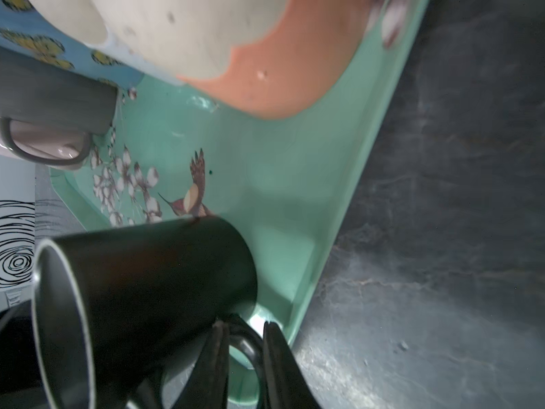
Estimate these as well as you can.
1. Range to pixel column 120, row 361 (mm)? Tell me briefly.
80 millimeters, roughly.
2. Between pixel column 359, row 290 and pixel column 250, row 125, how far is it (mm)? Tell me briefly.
Straight line: 110 millimeters.
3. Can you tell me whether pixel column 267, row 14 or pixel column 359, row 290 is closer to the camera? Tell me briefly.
Pixel column 267, row 14 is closer to the camera.
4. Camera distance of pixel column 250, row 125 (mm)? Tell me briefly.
That's 149 millimeters.
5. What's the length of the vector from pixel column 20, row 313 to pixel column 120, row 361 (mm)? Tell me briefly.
Approximately 136 millimeters.
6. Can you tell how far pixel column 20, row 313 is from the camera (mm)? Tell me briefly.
Depth: 141 millimeters.
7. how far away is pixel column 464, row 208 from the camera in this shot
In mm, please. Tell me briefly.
Maybe 103 millimeters.
